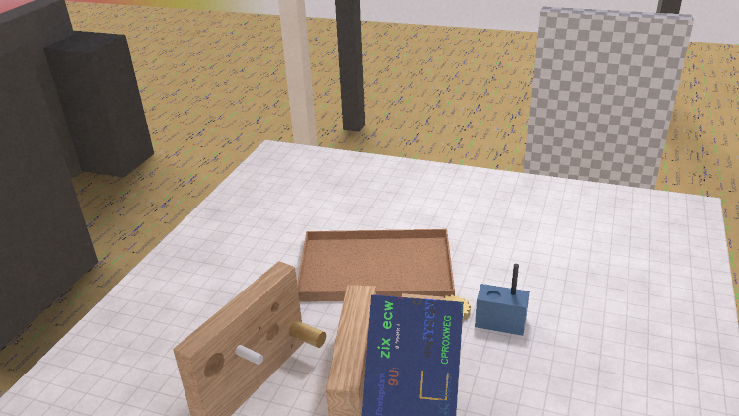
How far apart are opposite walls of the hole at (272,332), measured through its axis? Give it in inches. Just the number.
1.0
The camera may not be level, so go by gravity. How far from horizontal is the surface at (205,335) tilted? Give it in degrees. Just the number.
1
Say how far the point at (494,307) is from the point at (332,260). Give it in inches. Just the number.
11.7
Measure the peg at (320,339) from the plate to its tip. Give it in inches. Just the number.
1.8
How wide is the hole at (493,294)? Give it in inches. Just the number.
0.7
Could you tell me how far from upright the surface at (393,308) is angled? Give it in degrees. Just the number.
40
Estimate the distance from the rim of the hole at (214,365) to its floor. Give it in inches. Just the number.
0.6
